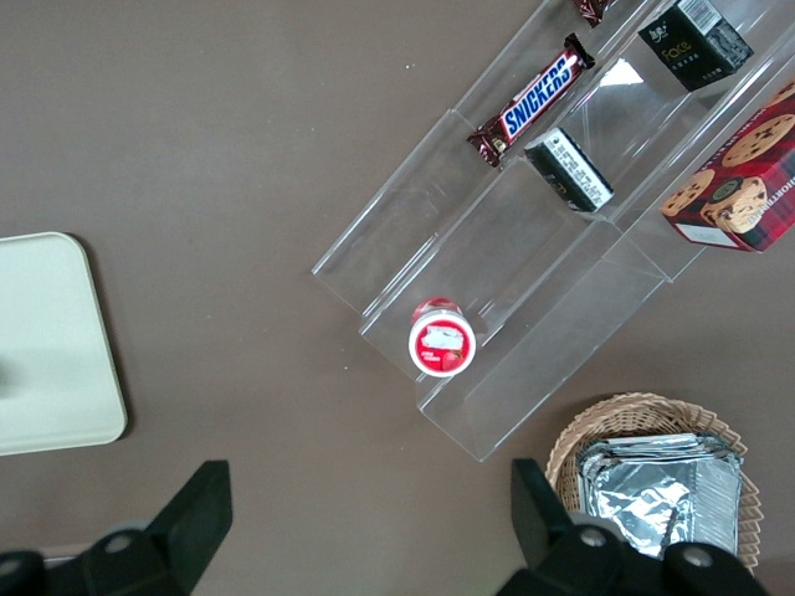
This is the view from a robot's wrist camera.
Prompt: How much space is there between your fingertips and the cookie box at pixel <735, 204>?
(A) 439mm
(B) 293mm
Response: B

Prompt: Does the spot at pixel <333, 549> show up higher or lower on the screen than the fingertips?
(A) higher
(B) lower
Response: B

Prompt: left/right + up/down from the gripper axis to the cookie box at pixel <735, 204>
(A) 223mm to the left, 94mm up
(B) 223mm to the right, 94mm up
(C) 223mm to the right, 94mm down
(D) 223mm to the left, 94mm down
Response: B

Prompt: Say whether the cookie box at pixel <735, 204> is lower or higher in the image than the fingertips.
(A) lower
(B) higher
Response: B

